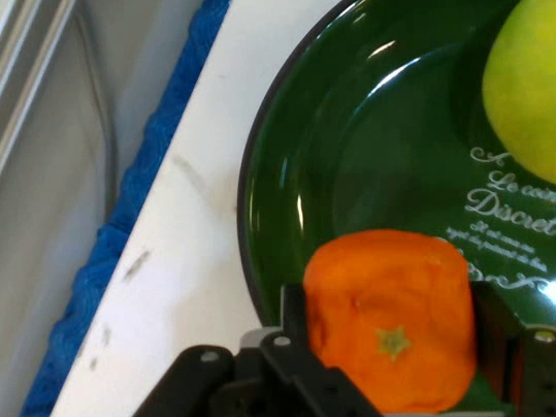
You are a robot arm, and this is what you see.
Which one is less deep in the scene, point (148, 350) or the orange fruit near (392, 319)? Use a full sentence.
Between point (148, 350) and the orange fruit near (392, 319), the lens is nearest to the orange fruit near (392, 319).
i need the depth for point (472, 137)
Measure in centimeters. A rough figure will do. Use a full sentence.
Seen from the camera, point (472, 137) lies at a depth of 28 cm.
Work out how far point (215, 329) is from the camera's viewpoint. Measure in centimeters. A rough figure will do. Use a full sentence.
The estimated depth of point (215, 329) from the camera is 31 cm.
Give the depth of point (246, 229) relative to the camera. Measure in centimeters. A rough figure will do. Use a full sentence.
The estimated depth of point (246, 229) from the camera is 28 cm.
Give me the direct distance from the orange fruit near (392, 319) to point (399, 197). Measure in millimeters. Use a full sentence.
The straight-line distance between the orange fruit near (392, 319) and point (399, 197) is 131 mm.
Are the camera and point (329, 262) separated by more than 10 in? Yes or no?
No
